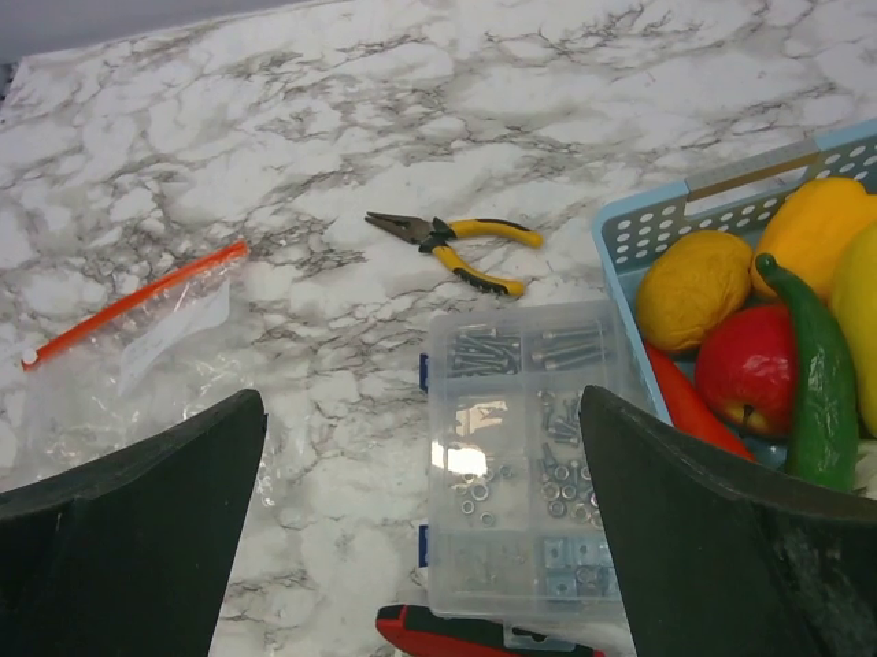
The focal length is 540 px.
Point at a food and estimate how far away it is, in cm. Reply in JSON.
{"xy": [747, 367], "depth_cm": 30.8}
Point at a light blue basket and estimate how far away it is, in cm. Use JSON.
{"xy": [644, 230], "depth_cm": 36.4}
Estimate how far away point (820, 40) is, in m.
0.44
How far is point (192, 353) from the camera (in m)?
0.49
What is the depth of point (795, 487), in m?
0.08
